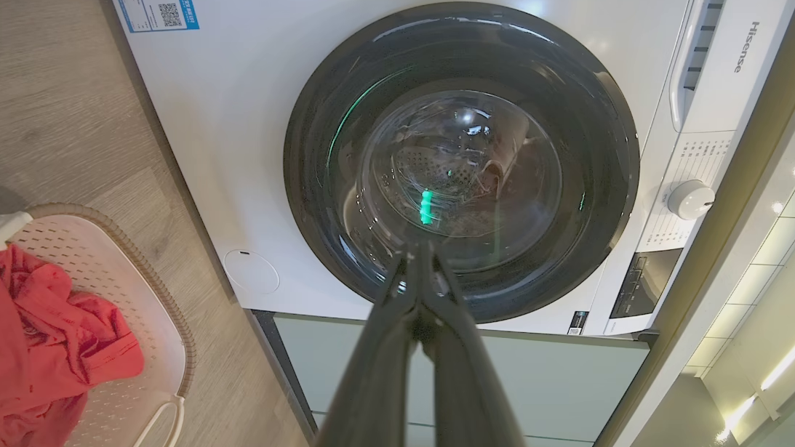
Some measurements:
Which way does the white control dial need to move, left or right, to be horizontally centred in the photo?
=> Left
What should the robot do to move the white control dial seen at (689, 203) to where the basket seen at (62, 232) is? Give the distances along the camera's left/right, up/down and forward/back. Use centimetres.
=> Left 70.4 cm, then down 2.9 cm, then back 14.3 cm
Hey, can you tell me if the white control dial is wider than 8 cm?
=> No
